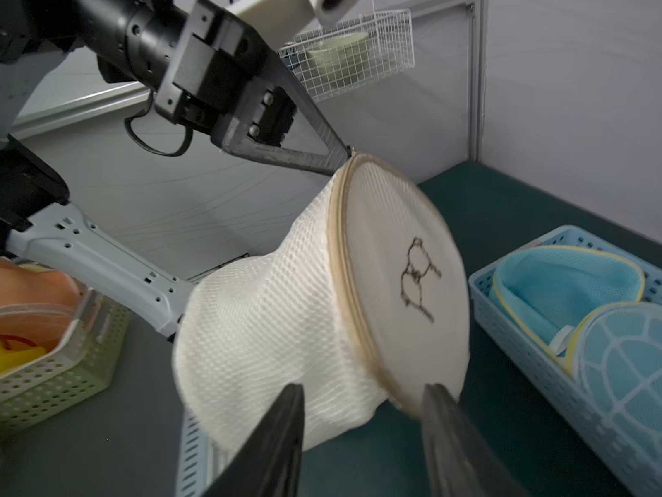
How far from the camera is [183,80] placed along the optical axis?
0.159 m

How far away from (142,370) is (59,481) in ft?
0.524

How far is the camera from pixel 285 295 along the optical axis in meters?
0.133

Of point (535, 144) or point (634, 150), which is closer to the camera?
point (634, 150)

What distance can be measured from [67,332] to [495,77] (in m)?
1.063

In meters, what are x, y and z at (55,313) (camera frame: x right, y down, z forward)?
(-0.470, 0.103, 0.535)

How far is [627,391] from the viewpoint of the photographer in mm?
287

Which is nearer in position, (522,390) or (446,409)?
(446,409)

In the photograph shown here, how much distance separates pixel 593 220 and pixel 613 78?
0.833 ft

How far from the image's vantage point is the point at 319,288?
122 mm

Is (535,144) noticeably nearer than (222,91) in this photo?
No

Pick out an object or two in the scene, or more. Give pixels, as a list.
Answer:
- cream laundry bag (269, 310)

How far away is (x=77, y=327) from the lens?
1.755 feet

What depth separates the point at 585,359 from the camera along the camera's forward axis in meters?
0.304

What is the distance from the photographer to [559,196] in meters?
0.624

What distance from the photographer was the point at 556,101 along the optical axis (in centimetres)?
56.1

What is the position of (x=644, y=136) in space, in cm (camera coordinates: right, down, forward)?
(56.1, -18.6, 43.6)

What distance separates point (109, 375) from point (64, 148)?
0.402 metres
